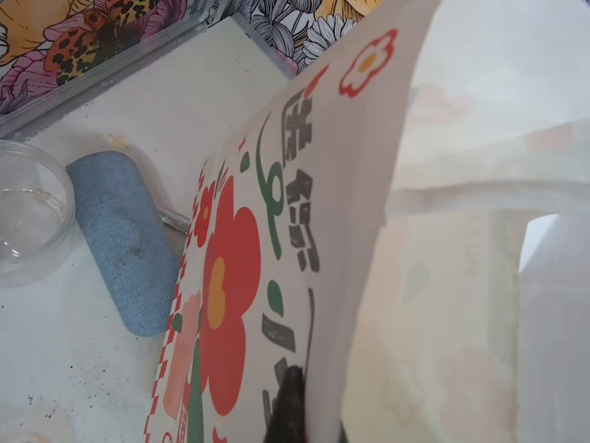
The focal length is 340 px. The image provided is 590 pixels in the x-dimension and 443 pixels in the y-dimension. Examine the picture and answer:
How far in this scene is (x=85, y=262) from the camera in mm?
315

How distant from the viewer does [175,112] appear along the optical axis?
1.305 feet

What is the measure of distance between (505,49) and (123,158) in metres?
0.314

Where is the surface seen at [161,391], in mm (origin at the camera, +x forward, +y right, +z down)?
(226, -82, 97)

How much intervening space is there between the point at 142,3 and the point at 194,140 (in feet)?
0.520

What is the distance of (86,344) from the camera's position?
0.301 m

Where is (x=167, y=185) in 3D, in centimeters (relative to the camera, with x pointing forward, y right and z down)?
(37.0, -13.5, -3.7)

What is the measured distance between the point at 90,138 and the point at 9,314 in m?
0.158

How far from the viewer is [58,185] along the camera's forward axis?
0.854 ft

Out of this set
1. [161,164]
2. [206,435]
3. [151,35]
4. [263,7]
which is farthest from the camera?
[263,7]

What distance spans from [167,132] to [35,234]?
0.153 m

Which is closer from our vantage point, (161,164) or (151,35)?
(161,164)

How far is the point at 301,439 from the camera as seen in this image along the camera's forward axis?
73 mm

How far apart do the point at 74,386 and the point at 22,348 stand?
47mm

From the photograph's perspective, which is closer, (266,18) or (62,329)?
(62,329)

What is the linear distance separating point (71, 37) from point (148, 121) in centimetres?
10.0

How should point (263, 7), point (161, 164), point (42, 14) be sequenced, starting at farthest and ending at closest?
point (263, 7) > point (161, 164) > point (42, 14)

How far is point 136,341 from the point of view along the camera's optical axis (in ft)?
1.049

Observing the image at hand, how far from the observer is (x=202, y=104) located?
0.418 m

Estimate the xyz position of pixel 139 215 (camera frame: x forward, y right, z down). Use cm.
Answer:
(31.0, -13.7, -0.7)

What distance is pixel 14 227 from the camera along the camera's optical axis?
0.294m

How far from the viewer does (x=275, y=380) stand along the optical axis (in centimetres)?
9.7

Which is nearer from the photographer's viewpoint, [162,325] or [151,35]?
[162,325]
